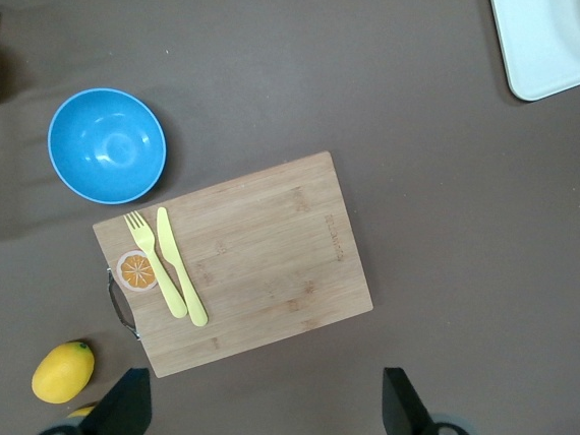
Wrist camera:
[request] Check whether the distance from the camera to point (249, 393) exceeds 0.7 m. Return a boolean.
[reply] False
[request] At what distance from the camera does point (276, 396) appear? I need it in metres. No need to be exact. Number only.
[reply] 0.59
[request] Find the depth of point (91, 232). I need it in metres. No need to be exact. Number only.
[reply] 0.53
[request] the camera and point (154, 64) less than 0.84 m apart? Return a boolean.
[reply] True
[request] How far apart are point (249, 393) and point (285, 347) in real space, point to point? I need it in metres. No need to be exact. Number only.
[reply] 0.09
